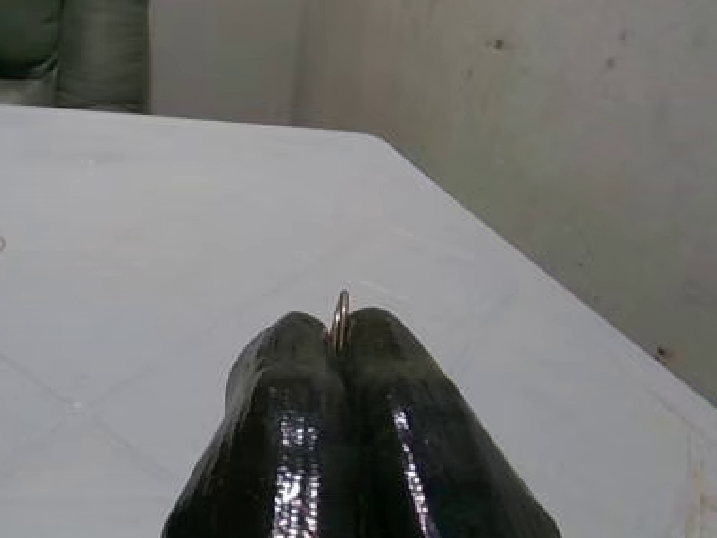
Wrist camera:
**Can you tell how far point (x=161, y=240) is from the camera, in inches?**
18.2 in

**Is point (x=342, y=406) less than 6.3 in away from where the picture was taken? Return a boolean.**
true

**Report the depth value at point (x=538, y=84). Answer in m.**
0.822 m

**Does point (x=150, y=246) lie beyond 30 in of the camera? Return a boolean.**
false

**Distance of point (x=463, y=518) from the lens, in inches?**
2.5 in

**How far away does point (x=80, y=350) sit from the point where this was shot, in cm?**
32.5 cm

